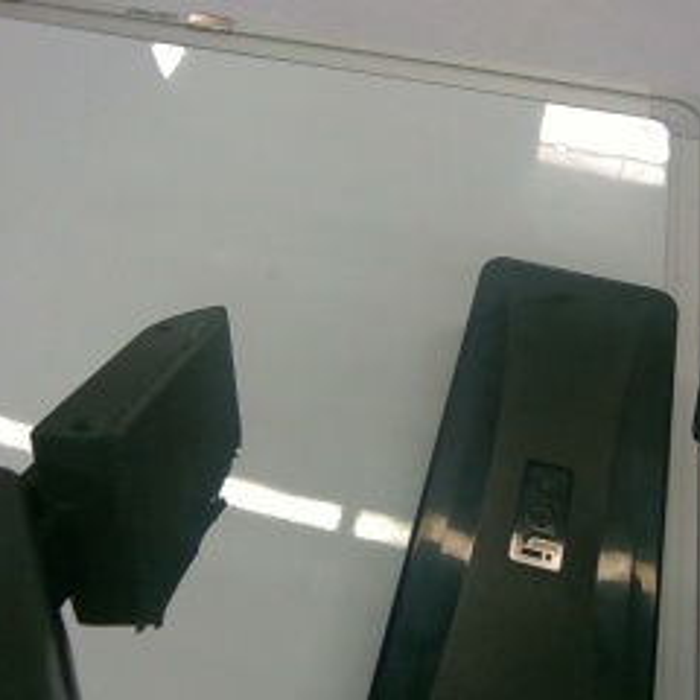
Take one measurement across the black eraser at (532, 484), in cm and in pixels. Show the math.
True size: about 5.0 cm
Edge pixels: (429, 477), (667, 495)
Size in pixels = sqrt((667 - 429)^2 + (495 - 477)^2) = 239 px
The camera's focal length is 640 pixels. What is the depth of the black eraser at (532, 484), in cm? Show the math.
Distance from the camera = focal length * true size / size in pixels = 640 * 5.0 / 239 = 13.4 cm
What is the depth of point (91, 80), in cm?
24.5
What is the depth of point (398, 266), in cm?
20.2
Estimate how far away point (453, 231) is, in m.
0.21
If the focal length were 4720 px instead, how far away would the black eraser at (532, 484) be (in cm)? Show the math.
Distance from the camera = focal length * true size / size in pixels = 4720 * 5.0 / 239 = 98.7 cm
